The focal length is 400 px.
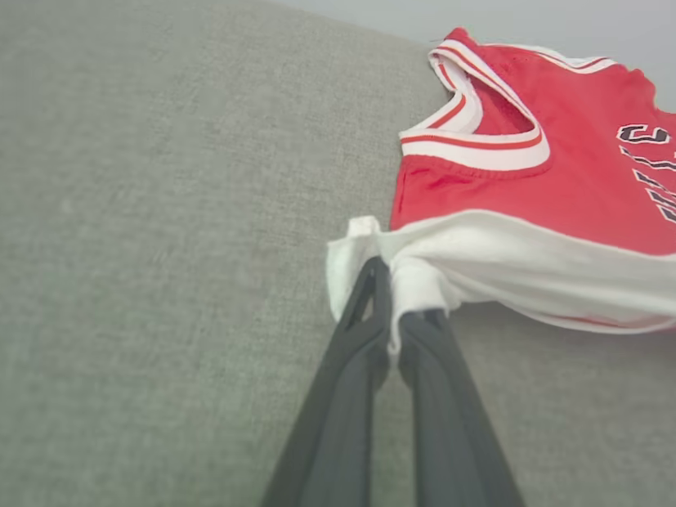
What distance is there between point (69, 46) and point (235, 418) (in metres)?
0.23

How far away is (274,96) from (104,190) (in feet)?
0.33

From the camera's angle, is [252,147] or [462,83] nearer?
[252,147]

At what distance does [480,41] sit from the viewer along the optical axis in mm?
461

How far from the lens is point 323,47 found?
0.916 ft

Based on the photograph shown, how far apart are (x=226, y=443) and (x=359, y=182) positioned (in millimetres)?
119

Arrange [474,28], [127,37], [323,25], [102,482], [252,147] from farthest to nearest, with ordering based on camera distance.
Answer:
[474,28], [323,25], [127,37], [252,147], [102,482]

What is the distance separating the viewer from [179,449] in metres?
0.12

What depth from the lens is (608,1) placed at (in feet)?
1.31

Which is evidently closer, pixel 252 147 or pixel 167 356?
pixel 167 356

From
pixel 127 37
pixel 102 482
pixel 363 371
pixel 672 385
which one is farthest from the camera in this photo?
pixel 127 37

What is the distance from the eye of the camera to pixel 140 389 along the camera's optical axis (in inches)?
4.97

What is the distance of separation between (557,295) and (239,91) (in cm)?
19.3

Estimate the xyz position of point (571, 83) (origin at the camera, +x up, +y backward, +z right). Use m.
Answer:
(0.140, -0.293, 0.189)

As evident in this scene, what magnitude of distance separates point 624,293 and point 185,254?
149mm

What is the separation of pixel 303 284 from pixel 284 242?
0.82 inches

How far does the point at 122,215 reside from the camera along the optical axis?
0.16m

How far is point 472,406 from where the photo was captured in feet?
0.21

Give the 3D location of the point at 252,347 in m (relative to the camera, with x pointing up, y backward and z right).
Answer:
(-0.030, -0.136, -0.027)

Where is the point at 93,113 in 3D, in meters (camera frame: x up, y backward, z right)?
(0.065, -0.199, -0.112)

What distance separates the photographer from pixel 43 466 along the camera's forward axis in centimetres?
11.4

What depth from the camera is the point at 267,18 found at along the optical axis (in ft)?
0.99

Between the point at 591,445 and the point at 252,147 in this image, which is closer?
the point at 591,445
